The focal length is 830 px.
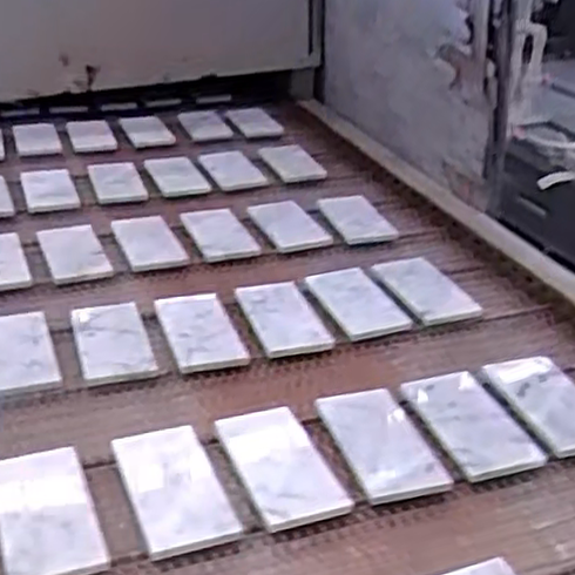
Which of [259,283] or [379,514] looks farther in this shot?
[259,283]

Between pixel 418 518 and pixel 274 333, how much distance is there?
35.3 cm

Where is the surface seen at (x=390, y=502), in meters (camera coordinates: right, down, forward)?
(0.096, 0.202, 0.767)

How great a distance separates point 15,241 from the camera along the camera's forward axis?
1.25 meters

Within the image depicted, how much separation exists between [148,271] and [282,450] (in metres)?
0.49

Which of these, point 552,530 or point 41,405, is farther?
point 41,405

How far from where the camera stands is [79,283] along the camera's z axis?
1.17 meters

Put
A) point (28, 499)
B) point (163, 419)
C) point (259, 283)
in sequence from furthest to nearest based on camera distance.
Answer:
point (259, 283) → point (163, 419) → point (28, 499)

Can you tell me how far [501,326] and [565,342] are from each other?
0.08 meters

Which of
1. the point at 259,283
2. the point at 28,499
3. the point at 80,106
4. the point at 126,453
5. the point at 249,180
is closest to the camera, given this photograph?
the point at 28,499

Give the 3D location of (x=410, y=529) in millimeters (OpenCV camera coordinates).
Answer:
(114, 224, 755)

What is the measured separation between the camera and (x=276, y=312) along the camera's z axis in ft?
3.63

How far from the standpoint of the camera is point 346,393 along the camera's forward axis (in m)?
0.93

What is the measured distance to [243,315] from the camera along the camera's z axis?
110.0 centimetres

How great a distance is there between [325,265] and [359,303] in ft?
0.62

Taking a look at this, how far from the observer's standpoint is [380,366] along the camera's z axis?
98.8 cm

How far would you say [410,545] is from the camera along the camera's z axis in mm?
731

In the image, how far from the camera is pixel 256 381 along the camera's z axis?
959 millimetres

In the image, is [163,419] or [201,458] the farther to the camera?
[163,419]

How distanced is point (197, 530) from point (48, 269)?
0.64 m

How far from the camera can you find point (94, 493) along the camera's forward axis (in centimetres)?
78.5

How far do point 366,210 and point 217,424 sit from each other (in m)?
0.71

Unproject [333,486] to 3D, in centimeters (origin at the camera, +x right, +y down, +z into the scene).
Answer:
(4.4, 18.9, 77.6)
